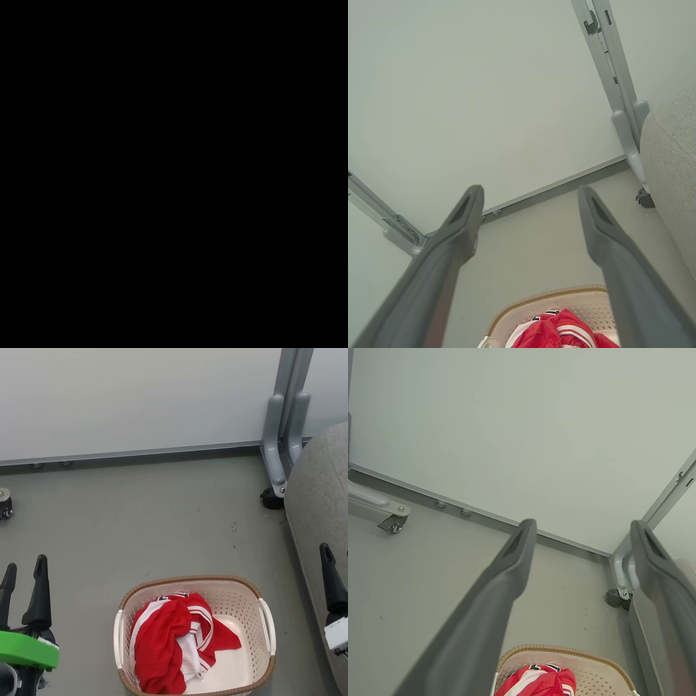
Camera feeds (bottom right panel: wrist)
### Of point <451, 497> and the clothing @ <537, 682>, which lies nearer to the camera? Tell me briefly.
Between point <451, 497> and the clothing @ <537, 682>, the lens is nearest to the clothing @ <537, 682>.

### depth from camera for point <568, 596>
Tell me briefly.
Point <568, 596> lies at roughly 0.786 m from the camera.

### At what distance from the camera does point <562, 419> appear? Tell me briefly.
Point <562, 419> is at a depth of 0.654 m.

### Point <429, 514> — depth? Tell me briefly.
The estimated depth of point <429, 514> from the camera is 0.872 m.

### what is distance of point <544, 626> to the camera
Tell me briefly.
The camera sees point <544, 626> at a depth of 0.677 m.

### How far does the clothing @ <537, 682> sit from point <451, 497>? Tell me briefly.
The real-world distance between point <451, 497> and the clothing @ <537, 682> is approximately 0.601 m.

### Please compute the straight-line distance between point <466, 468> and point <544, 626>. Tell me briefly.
distance from point <466, 468> to point <544, 626> is roughly 0.520 m

